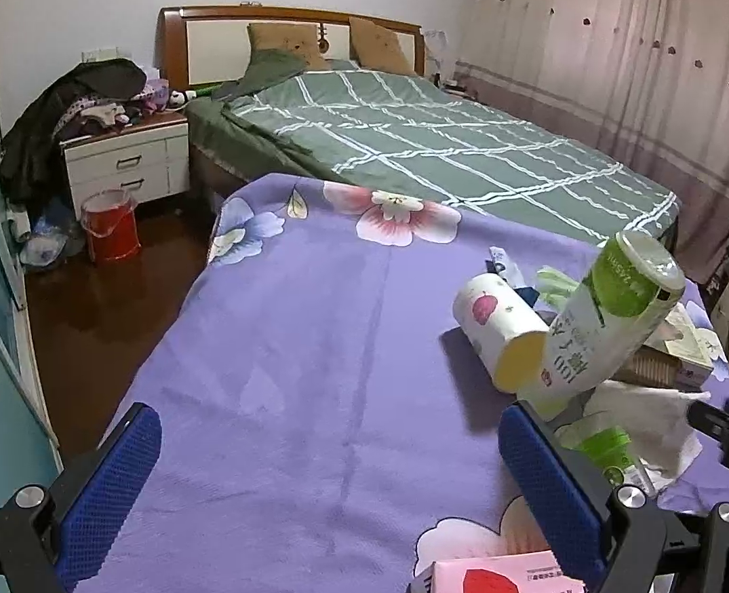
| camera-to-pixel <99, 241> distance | 1.4 meters |
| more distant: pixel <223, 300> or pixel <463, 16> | Pixel <463, 16> |
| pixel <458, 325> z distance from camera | 0.4 meters |
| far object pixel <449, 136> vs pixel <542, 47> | Pixel <542, 47> |
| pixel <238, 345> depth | 0.3 meters |
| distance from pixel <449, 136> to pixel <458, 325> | 1.5 meters |
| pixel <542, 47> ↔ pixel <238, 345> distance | 3.4 meters |
